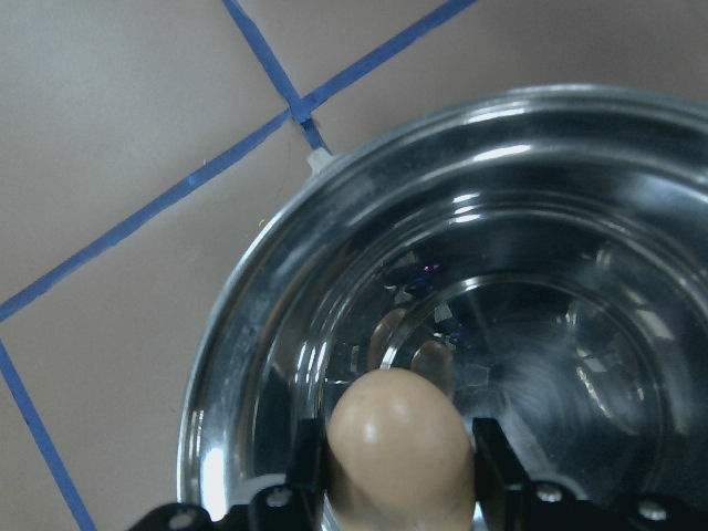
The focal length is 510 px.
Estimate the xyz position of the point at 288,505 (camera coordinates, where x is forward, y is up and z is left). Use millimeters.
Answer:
(110, -52, 15)

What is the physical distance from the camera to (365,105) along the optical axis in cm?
29.2

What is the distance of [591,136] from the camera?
0.162m

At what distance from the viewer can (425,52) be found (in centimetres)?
28.8

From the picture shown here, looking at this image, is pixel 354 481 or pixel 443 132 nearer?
pixel 354 481

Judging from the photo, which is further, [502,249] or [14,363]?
[14,363]

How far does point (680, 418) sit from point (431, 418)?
0.138m

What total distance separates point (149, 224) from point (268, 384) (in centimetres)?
16.7

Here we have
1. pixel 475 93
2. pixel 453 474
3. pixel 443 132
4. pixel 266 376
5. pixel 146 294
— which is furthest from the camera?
pixel 146 294

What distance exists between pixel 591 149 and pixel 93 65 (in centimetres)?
29.9

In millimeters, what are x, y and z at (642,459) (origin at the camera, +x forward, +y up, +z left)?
(223, -85, -124)

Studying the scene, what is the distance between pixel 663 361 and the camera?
0.211 m

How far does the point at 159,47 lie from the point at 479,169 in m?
0.235

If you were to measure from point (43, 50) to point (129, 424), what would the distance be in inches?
9.53

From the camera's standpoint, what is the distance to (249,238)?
0.978 feet

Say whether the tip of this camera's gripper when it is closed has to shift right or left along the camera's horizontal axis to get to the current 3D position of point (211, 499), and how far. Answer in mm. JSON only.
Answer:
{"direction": "left", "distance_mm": 59}

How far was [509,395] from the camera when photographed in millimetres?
240

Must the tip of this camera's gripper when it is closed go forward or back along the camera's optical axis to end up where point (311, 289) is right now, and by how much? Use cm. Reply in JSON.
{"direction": "forward", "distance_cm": 2.9}

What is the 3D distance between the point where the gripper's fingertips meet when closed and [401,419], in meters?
0.031

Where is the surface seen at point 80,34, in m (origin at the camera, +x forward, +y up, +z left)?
(0.322, 0.145, 0.176)

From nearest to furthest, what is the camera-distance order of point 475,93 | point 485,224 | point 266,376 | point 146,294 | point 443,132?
point 443,132, point 266,376, point 485,224, point 475,93, point 146,294

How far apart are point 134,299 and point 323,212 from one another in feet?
0.618

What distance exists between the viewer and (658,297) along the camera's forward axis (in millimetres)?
206

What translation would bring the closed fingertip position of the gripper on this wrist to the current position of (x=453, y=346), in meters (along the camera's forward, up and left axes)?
(0.086, 0.019, -0.034)

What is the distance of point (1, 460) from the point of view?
31.4 cm

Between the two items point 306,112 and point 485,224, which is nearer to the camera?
point 485,224

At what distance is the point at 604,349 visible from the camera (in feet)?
0.757
